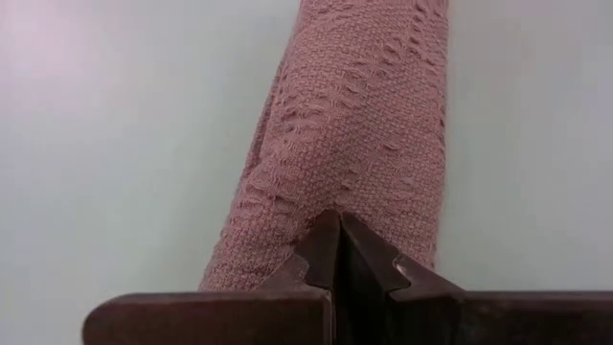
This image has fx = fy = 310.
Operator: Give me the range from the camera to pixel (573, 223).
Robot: Pixel (573, 223) is at a depth of 130 mm.
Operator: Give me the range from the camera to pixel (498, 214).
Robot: Pixel (498, 214) is at a depth of 133 mm.
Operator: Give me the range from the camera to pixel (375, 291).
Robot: Pixel (375, 291) is at a depth of 66 mm.
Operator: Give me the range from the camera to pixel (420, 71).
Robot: Pixel (420, 71) is at a depth of 137 mm.
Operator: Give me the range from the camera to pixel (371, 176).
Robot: Pixel (371, 176) is at a depth of 121 mm.
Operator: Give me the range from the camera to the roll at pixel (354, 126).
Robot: The roll at pixel (354, 126) is at a depth of 124 mm.
